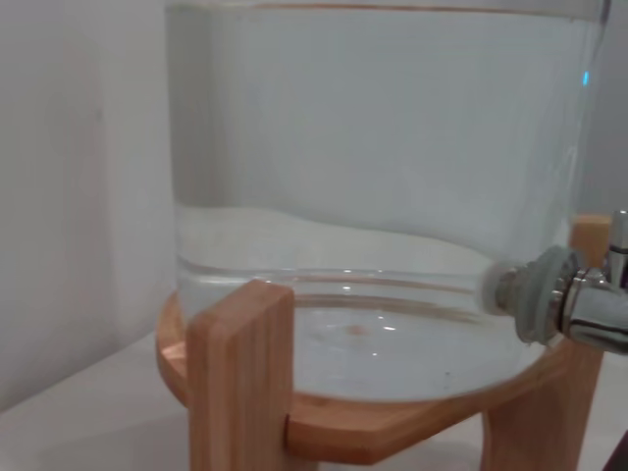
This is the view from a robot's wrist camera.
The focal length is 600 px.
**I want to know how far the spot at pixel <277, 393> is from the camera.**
Approx. 166 millimeters

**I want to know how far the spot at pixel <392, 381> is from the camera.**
Approx. 189 millimeters

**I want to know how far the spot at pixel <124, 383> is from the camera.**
Approx. 369 millimeters

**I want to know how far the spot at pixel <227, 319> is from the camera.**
Approx. 145 millimeters

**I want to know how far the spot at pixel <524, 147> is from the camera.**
Approx. 171 millimeters

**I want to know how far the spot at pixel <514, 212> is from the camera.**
Approx. 179 millimeters

